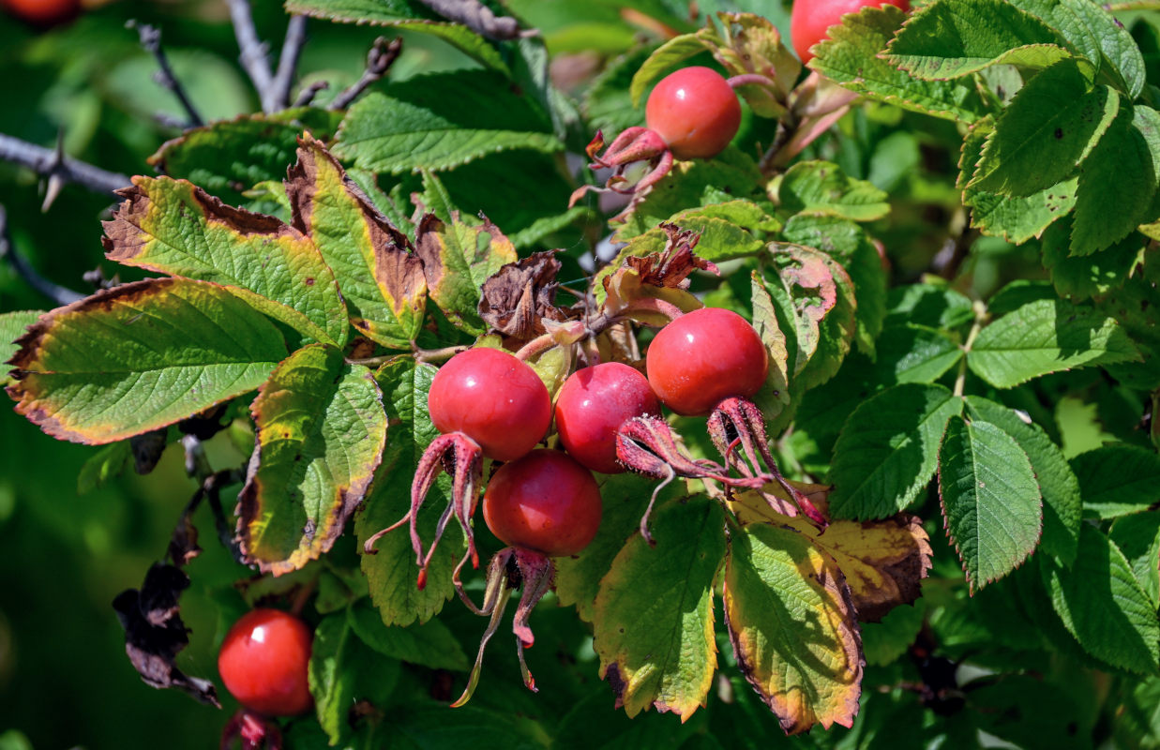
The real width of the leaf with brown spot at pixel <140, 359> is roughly 2.4 cm.
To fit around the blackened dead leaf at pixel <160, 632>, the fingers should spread 1.3 cm.
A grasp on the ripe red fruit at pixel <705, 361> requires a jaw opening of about 1.9 cm.
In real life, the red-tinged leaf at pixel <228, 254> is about 4.4 cm long.
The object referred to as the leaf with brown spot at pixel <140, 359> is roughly 4.6 cm long.
